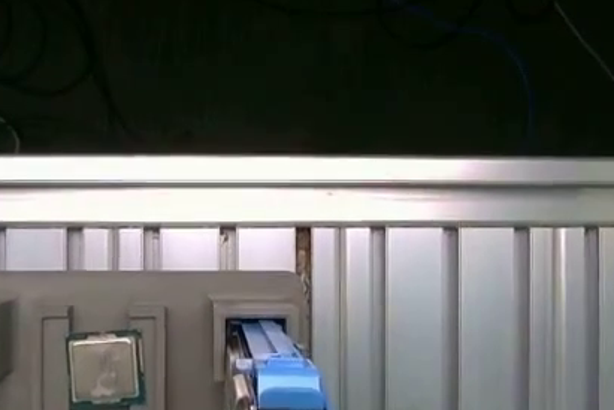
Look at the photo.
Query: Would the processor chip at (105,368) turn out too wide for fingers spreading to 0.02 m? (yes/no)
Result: yes
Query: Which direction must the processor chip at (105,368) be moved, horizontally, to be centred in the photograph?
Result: right
